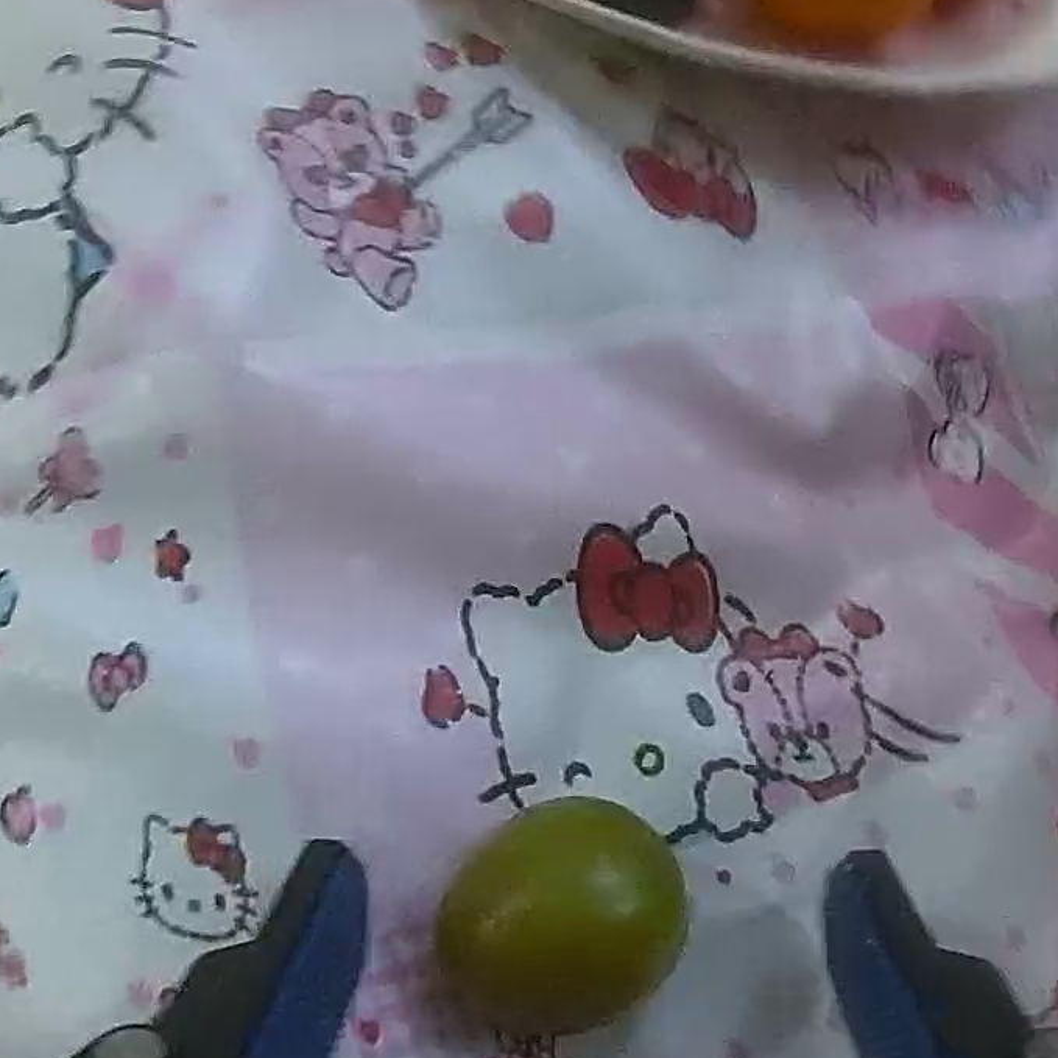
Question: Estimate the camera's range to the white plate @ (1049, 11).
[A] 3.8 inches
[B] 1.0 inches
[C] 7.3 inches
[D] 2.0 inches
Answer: [C]

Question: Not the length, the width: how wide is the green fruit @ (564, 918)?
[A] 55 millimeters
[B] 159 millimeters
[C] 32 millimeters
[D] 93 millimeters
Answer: [C]

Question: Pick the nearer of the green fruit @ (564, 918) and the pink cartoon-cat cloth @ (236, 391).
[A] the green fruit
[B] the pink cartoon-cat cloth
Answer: [A]

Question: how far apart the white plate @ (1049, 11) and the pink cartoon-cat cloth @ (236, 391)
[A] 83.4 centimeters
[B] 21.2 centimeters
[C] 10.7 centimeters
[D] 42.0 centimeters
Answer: [B]

